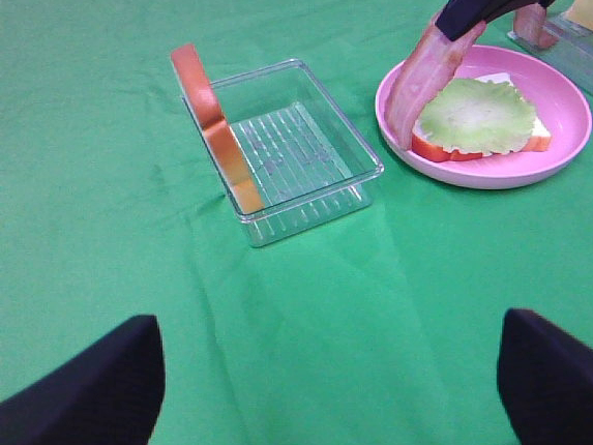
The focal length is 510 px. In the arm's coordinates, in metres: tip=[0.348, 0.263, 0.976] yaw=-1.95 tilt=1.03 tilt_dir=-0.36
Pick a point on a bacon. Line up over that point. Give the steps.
Bacon: pixel (428, 69)
Spot straight below the gripper: below the picture
Offset right in the picture ≈ 0.083 m
Offset up in the picture ≈ 0.317 m
Picture right, in the arm's axes = (cos(yaw), sin(yaw)) = (cos(-1.95), sin(-1.95)) = (-0.370, -0.929)
Picture up, in the arm's axes = (-sin(yaw), cos(yaw)) = (0.929, -0.370)
Move = offset right × picture right + offset up × picture up = 0.083 × (-0.370, -0.929) + 0.317 × (0.929, -0.370) = (0.264, -0.194) m
Target = tip + move = (0.348, 0.263) + (0.264, -0.194) = (0.612, 0.069) m
Length of the move = √(0.264² + (-0.194)²) = 0.328 m
Already lined up (within 0.02 m)? 0.328 ≥ 0.02, so no
